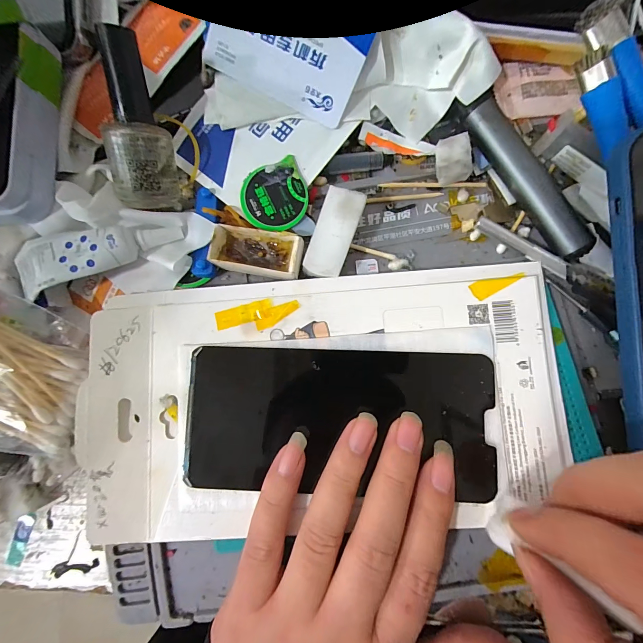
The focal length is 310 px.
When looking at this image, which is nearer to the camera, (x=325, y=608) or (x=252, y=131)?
(x=325, y=608)

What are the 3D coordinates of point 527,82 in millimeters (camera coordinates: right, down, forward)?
(115, -133, 172)

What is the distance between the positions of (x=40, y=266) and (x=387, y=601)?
229 millimetres

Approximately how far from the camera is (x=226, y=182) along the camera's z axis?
0.177m

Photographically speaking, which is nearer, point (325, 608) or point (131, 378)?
point (325, 608)

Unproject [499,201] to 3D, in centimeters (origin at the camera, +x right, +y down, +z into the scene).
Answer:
(10.2, -6.9, 17.7)

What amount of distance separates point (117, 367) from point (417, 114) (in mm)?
219

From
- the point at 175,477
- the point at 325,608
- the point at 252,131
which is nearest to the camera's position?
the point at 325,608

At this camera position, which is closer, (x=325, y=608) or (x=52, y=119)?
(x=325, y=608)

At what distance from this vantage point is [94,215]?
16.2 centimetres

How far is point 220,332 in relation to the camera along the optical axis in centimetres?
16.5

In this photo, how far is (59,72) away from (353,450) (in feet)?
0.854

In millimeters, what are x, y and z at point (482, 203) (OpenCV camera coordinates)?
(94, -69, 181)

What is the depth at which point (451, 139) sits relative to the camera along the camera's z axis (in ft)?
0.544

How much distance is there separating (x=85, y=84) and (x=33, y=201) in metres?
0.088

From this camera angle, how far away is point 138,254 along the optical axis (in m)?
0.173

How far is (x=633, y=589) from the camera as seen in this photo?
8.7 centimetres

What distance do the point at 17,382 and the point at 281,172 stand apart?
171 millimetres

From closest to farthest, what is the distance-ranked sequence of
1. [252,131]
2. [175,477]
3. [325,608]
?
[325,608] < [175,477] < [252,131]

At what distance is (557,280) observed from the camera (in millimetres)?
166

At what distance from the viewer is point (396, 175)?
0.182 meters

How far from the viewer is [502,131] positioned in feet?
0.530

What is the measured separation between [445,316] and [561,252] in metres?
0.072
